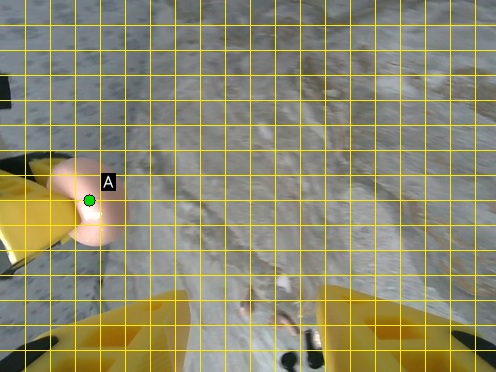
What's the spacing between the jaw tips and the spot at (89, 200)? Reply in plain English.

It measures 103 millimeters.

